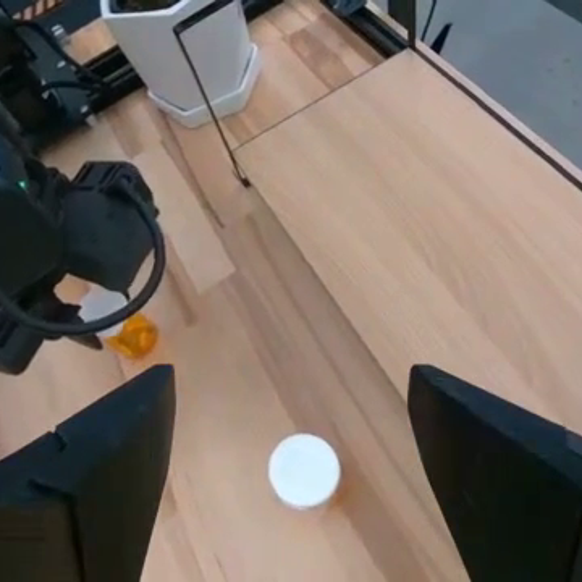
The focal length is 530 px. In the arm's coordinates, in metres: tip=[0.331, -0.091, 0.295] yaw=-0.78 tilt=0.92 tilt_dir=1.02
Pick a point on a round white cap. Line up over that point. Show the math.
Round white cap: pixel (304, 469)
Where the gripper would land: (390, 536)
Gap right in the image ≈ -0.043 m
Gap up in the image ≈ 0.032 m
Image right, in the arm's axes = (cos(yaw), sin(yaw)) = (cos(-0.78), sin(-0.78)) = (0.711, -0.703)
Image up, in the arm's axes = (-sin(yaw), cos(yaw)) = (0.703, 0.711)
Move = gap right · image right + gap up · image up = -0.043 · (0.711, -0.703) + 0.032 · (0.703, 0.711) = (-0.008, 0.053) m
New position = tip + move = (0.331, -0.091) + (-0.008, 0.053) = (0.323, -0.038) m
Distance to move = √((-0.008)² + 0.053²) = 0.054 m
Lined up before moving (within 0.02 m)? 0.054 ≥ 0.02, so no
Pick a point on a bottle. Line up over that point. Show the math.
Bottle: pixel (131, 337)
Where the gripper would land: (390, 536)
Gap right in the image ≈ -0.194 m
Gap up in the image ≈ 0.157 m
Image right, in the arm's axes = (cos(yaw), sin(yaw)) = (cos(-0.78), sin(-0.78)) = (0.711, -0.703)
Image up, in the arm's axes = (-sin(yaw), cos(yaw)) = (0.703, 0.711)
Move = gap right · image right + gap up · image up = -0.194 · (0.711, -0.703) + 0.157 · (0.703, 0.711) = (-0.028, 0.248) m
New position = tip + move = (0.331, -0.091) + (-0.028, 0.248) = (0.303, 0.157) m
Distance to move = √((-0.028)² + 0.248²) = 0.250 m
Lined up before moving (within 0.02 m)? 0.250 ≥ 0.02, so no
